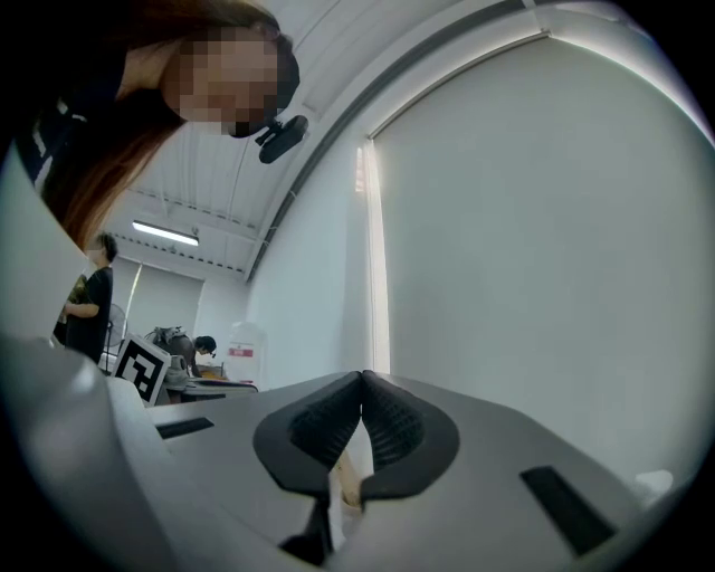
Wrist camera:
estimated 3D distance, the spot at pixel (253, 232) to the spot at pixel (511, 324): 126in
the spot at pixel (511, 324) z-depth: 12in
the spot at pixel (416, 261) distance from viewpoint: 21in
greater camera distance (the spot at pixel (253, 232), the spot at pixel (279, 305)): the spot at pixel (253, 232)
farther from lens, the spot at pixel (248, 369) or the spot at pixel (329, 264): the spot at pixel (248, 369)
